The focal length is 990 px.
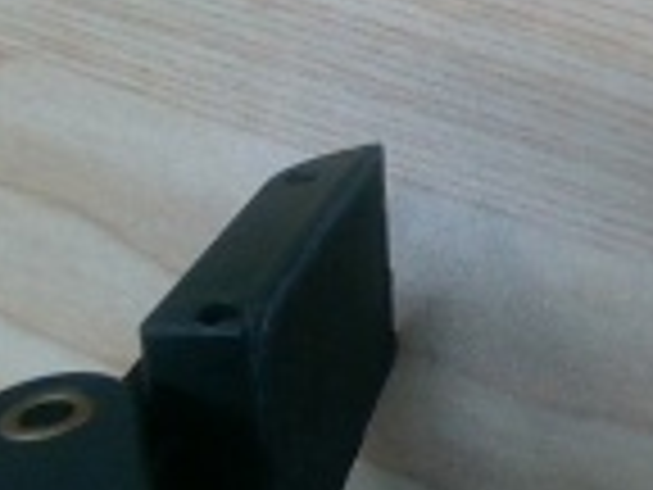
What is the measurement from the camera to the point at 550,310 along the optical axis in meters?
0.111

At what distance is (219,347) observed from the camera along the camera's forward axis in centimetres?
7.0

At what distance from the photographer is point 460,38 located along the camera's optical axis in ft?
0.427

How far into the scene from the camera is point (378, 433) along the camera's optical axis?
11.0 centimetres

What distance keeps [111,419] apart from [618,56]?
0.082 meters

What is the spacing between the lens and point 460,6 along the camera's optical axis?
13.2cm

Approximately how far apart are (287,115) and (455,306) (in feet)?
0.114

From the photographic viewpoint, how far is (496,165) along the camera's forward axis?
12.1 centimetres

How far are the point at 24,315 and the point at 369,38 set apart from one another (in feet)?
0.175

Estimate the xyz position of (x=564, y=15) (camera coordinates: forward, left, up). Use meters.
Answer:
(0.128, -0.032, 0.031)

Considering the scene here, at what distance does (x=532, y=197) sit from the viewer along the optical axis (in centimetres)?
11.8

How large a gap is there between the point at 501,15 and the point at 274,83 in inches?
1.23

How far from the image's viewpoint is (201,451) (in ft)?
0.238

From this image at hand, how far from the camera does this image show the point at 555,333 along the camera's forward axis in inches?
4.33

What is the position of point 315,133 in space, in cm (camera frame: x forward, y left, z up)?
(12.9, 0.1, 1.4)

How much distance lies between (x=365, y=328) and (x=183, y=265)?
4.1 cm

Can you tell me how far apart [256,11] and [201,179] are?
0.026 meters

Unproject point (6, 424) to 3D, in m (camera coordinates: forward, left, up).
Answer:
(0.072, 0.020, -0.012)
